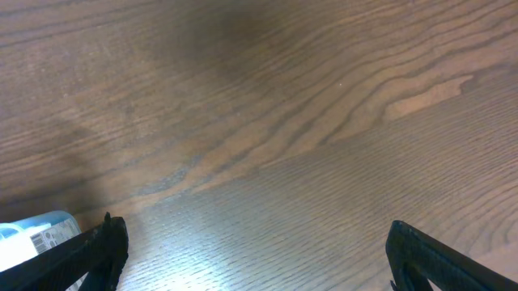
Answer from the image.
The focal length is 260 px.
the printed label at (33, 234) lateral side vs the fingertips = Left.
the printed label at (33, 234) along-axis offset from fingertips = 8 centimeters.
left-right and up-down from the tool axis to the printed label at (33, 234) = Left: 18 centimeters and down: 8 centimeters.
